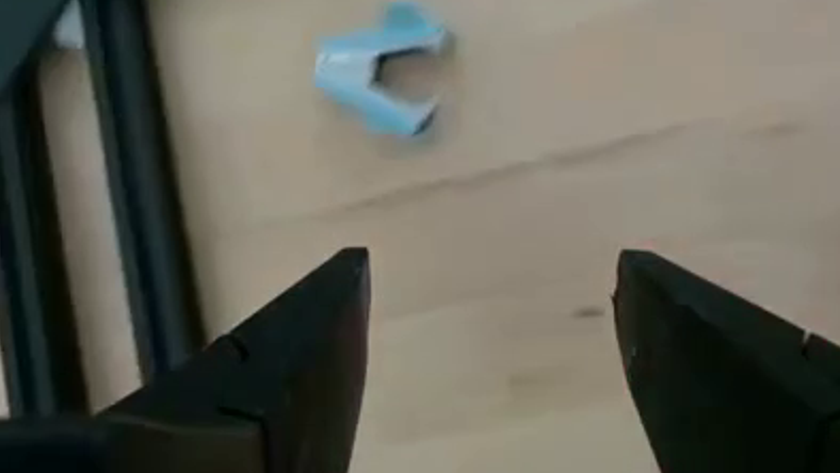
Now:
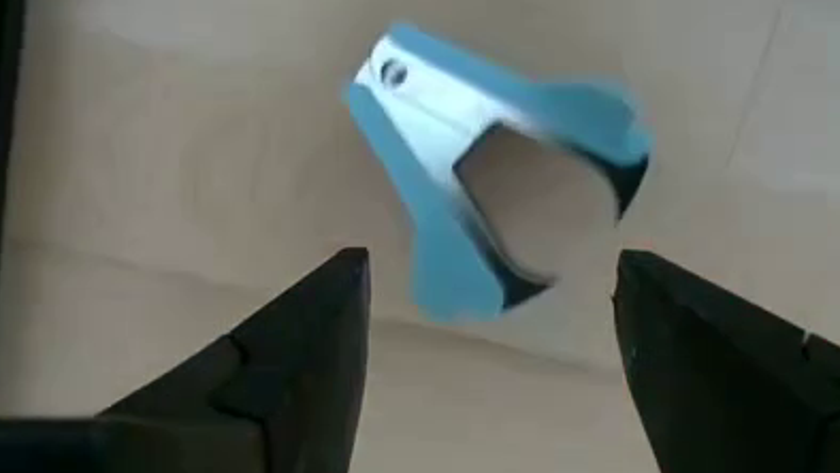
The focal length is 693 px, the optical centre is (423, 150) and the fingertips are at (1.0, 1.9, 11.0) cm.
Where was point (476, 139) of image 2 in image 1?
[377, 69]
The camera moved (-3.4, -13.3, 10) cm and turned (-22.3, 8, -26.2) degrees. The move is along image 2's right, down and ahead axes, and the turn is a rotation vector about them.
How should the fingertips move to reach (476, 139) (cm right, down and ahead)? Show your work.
In image 1: (377, 69)
Lens distortion: small
Corrected for the turn = (377, 69) rotated by (22.3, -8, 26.2) degrees = (382, -267)
Parallax in y = -267 − 139 = -406 px
Pixels from centre = -267 − 150 = -417 px
Depth = (focal length × move down − pixels from centre × move ahead) / parallax = (693 × (-13.3) − (-417) × 10) / (-406) = (-9216.9 − (-4170)) / (-406) = -5046.9 / (-406) = 12.4 cm
Right of the camera = (x − centre x) × depth / focal length = (476 − 423) × 12.4 / 693 = 0.9 cm
Down from the camera = (y − centre y) × depth / focal length = (139 − 150) × 12.4 / 693 = -0.2 cm
Offset = (right, down, depth) − fingertips = (0.9, -0.2, 12.4) − (1.0, 1.9, 11.0) = (-0.1, -2.1, 1.4) cm
Would the fingertips close on that exact spot? no
